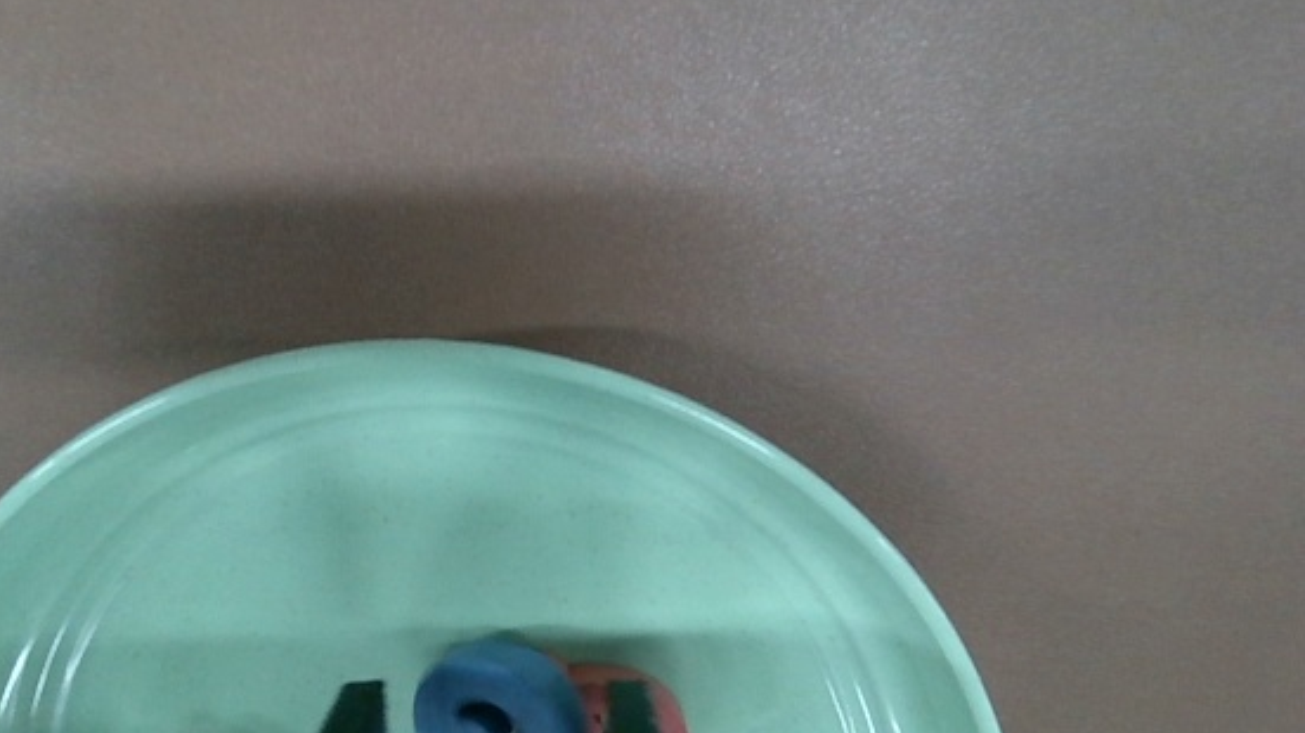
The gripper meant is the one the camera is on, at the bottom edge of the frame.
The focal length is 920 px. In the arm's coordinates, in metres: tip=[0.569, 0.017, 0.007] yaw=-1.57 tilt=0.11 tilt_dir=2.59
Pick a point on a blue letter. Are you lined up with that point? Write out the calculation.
Blue letter: at (495, 729)
Where the gripper would land: (493, 729)
Gap right in the image ~ 0.002 m
Gap up in the image ~ 0.006 m
Image right, in the arm's axes = (cos(yaw), sin(yaw)) = (cos(-1.57), sin(-1.57)) = (0.001, -1.000)
Image up, in the arm's axes = (-sin(yaw), cos(yaw)) = (1.000, 0.001)
Move = gap right * image right + gap up * image up = 0.002 * (0.001, -1.000) + 0.006 * (1.000, 0.001) = (0.006, -0.002) m
Target = tip + move = (0.569, 0.017) + (0.006, -0.002) = (0.575, 0.015) m
Length of the move = sqrt(0.006**2 + (-0.002)**2) = 0.006 m
Lined up (within 0.02 m)? 0.006 < 0.02, so yes
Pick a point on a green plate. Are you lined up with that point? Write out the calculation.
Green plate: at (147, 509)
Where the gripper would land: (493, 729)
Gap right in the image ~ -0.060 m
Gap up in the image ~ 0.041 m
Image right, in the arm's axes = (cos(yaw), sin(yaw)) = (cos(-1.57), sin(-1.57)) = (0.001, -1.000)
Image up, in the arm's axes = (-sin(yaw), cos(yaw)) = (1.000, 0.001)
Move = gap right * image right + gap up * image up = -0.060 * (0.001, -1.000) + 0.041 * (1.000, 0.001) = (0.041, 0.060) m
Target = tip + move = (0.569, 0.017) + (0.041, 0.060) = (0.610, 0.077) m
Length of the move = sqrt(0.041**2 + 0.060**2) = 0.073 m
Lined up (within 0.02 m)? 0.073 >= 0.02, so no
